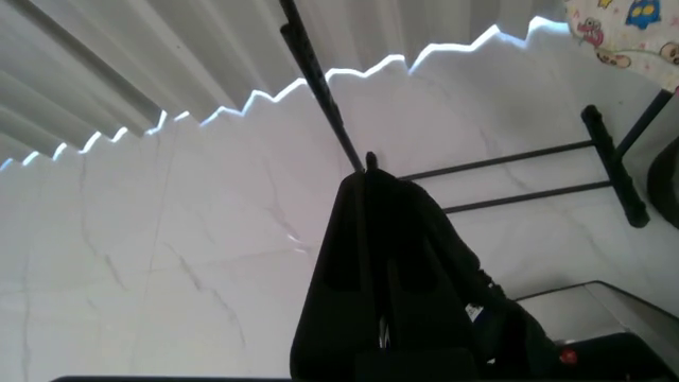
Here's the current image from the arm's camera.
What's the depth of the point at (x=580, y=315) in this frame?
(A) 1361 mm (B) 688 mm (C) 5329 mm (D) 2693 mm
B
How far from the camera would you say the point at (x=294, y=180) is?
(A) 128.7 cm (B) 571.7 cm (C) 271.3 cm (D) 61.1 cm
A
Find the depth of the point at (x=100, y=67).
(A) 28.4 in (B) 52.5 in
B
